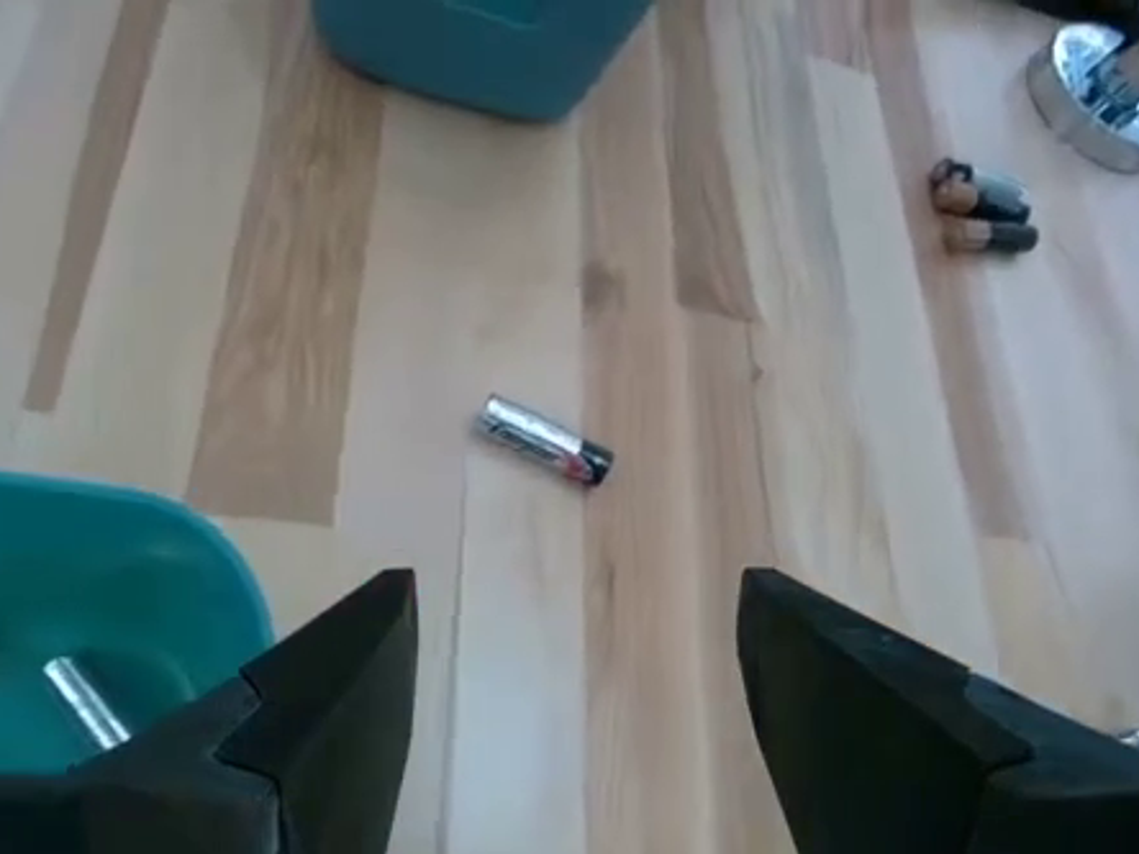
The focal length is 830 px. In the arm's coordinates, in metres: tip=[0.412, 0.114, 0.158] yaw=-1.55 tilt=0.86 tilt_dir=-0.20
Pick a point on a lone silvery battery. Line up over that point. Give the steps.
Lone silvery battery: at (550, 444)
Spot straight below the gripper: (398, 762)
Offset right in the picture ≈ 0.045 m
Offset up in the picture ≈ 0.107 m
Picture right, in the arm's axes = (cos(yaw), sin(yaw)) = (cos(-1.55), sin(-1.55)) = (0.021, -1.000)
Picture up, in the arm's axes = (-sin(yaw), cos(yaw)) = (1.000, 0.021)
Move = offset right × picture right + offset up × picture up = 0.045 × (0.021, -1.000) + 0.107 × (1.000, 0.021) = (0.108, -0.043) m
New position = tip + move = (0.412, 0.114) + (0.108, -0.043) = (0.520, 0.071) m
Length of the move = √(0.108² + (-0.043)²) = 0.116 m
Lined up already (within 0.02 m)? 0.116 ≥ 0.02, so no
